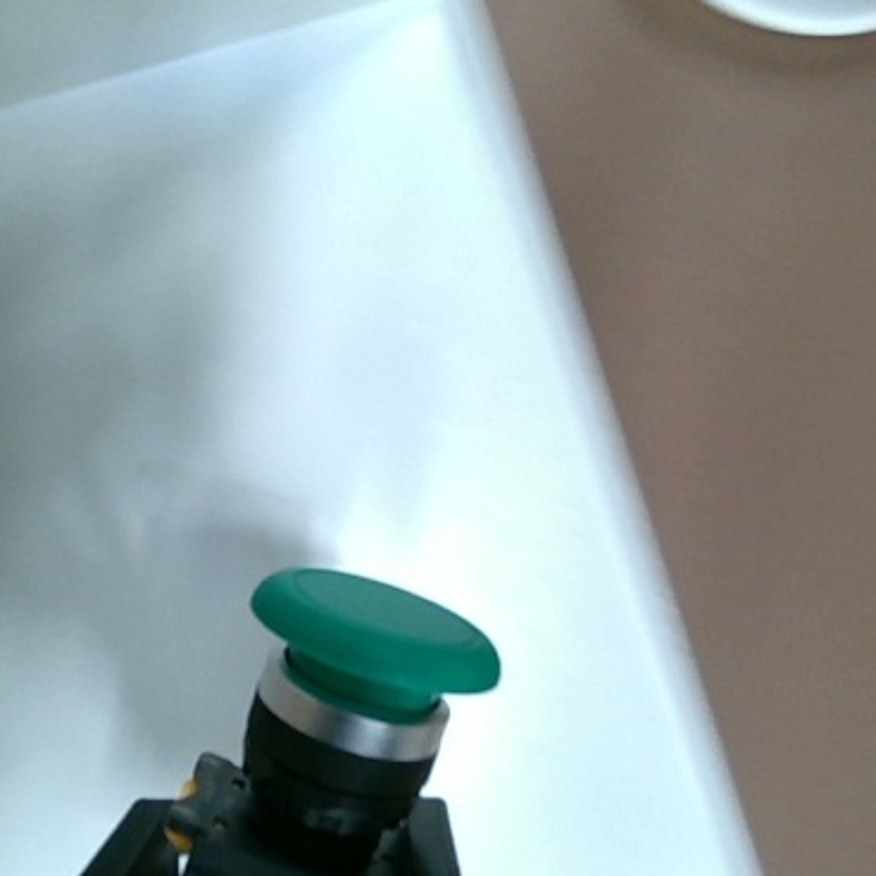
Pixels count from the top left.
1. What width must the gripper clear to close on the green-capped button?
About 3.9 centimetres across.
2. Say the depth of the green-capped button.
13.6 centimetres or so.
